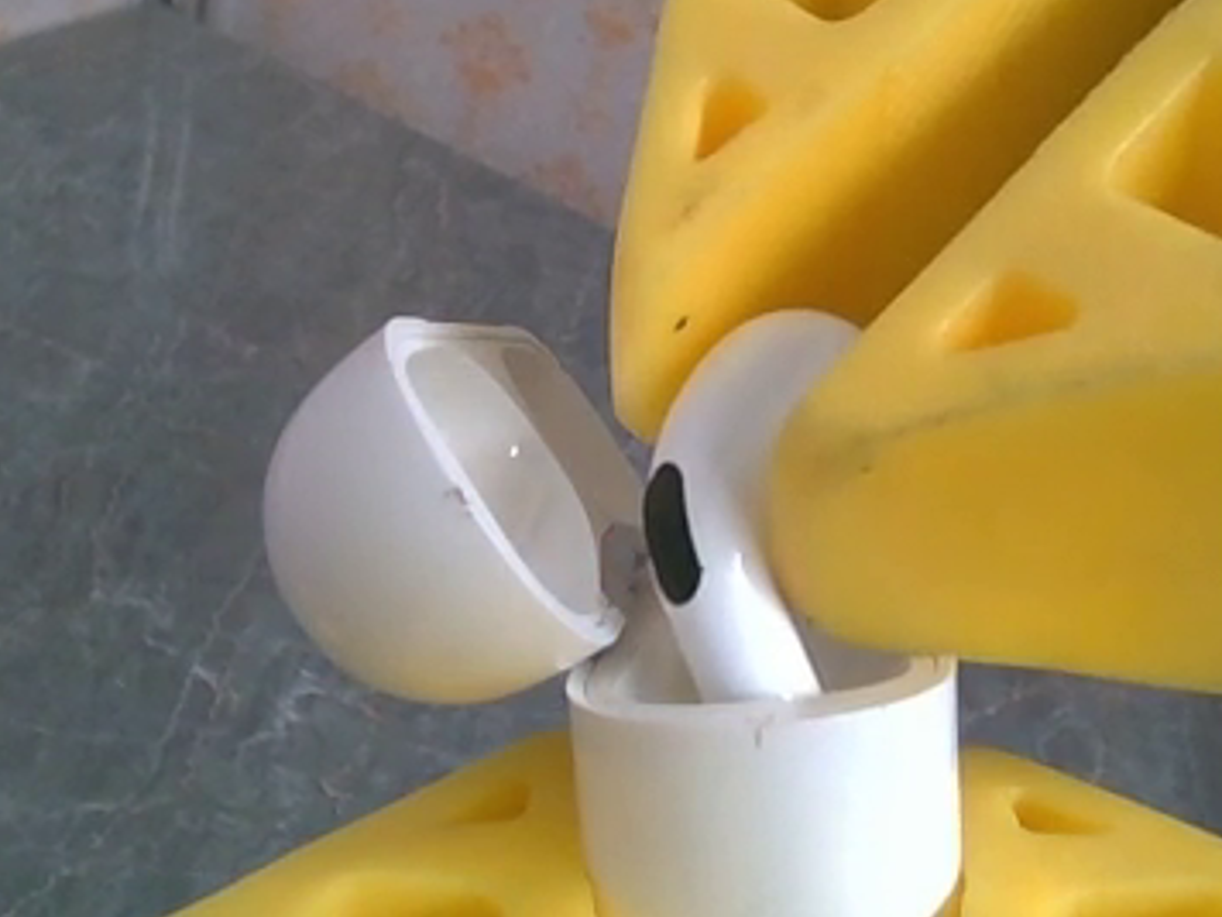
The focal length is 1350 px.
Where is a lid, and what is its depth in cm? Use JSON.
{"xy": [454, 499], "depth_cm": 6.5}
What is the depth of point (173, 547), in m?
0.459
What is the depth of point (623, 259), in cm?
7.9
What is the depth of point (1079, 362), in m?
0.065
